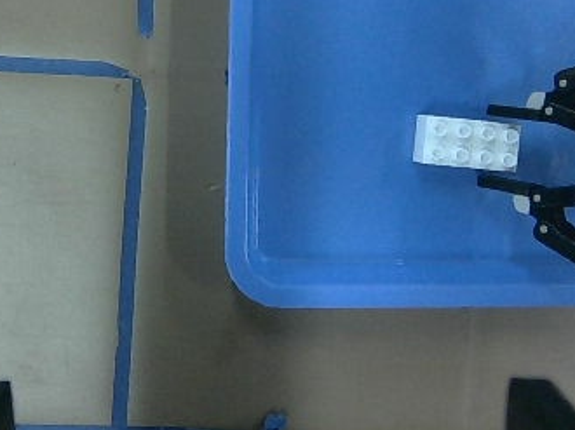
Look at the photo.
Lining the jaws up with the blue tray at column 389, row 7 requires a translation of 0.11 m right and 0.07 m up.
The forward offset of the blue tray at column 389, row 7 from the gripper's fingertips along the approach axis is 0.40 m.
